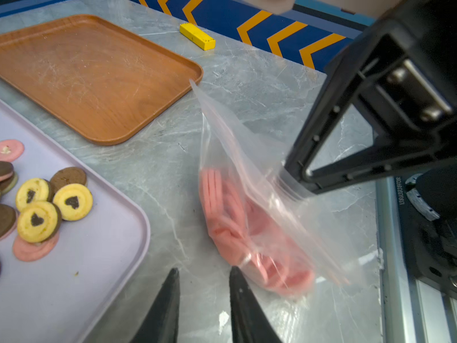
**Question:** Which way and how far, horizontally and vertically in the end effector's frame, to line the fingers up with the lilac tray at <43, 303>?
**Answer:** Left 118 mm and down 57 mm

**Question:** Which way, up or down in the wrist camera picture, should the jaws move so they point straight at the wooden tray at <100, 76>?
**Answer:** Up

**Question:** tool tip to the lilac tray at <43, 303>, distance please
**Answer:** Approximately 133 mm

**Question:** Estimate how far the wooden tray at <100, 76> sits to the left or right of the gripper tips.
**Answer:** Left 163 mm

